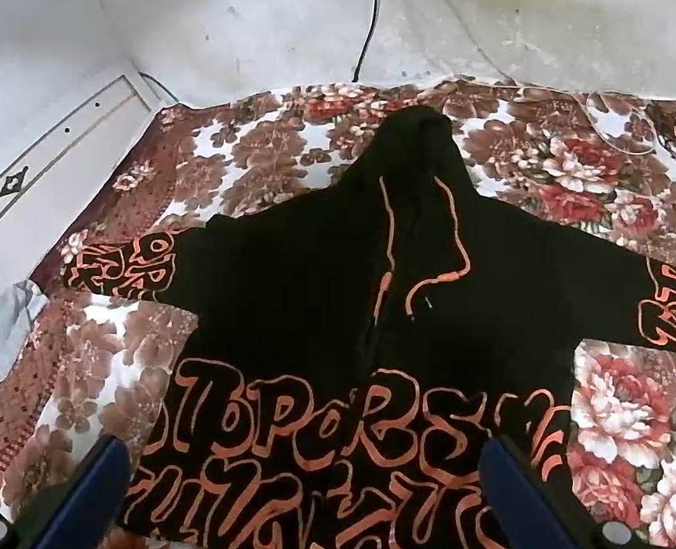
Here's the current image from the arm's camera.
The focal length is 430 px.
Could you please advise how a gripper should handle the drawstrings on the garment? Pinch the cords gently and avoid tugging, so they don't snag or get pulled out of the hood.
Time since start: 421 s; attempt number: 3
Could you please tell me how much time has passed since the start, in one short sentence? 421 s have passed since the start.
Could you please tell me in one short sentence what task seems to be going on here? It looks like a garment has been laid out flat, probably to be folded.
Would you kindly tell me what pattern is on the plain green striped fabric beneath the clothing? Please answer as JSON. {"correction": "The fabric is not plain green or striped", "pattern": "floral, with brown, red and white tones"}
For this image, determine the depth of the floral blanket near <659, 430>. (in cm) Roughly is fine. about 44 cm
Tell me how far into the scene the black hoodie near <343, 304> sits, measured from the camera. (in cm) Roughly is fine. about 69 cm
